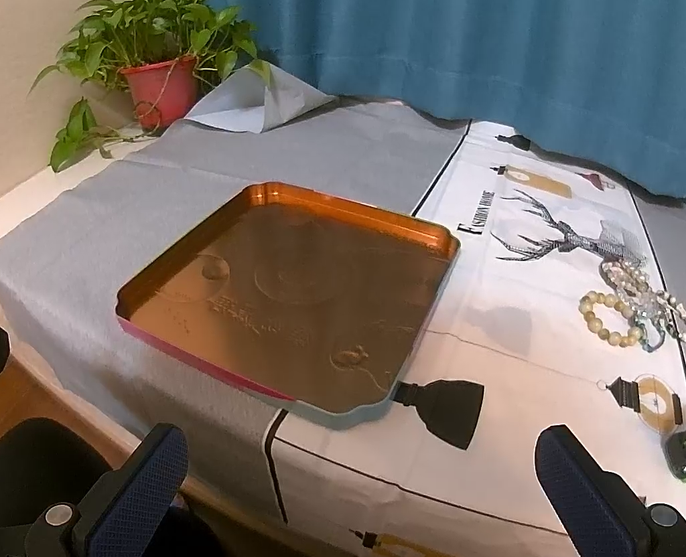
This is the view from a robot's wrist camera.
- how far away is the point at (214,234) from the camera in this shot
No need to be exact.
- 0.42 meters
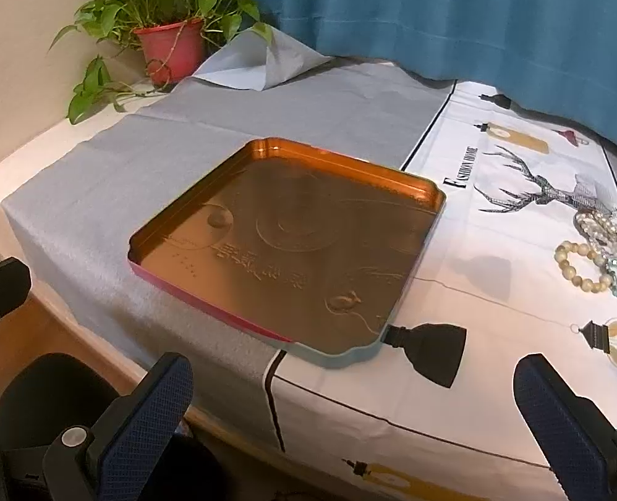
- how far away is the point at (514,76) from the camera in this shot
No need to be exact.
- 0.58 meters
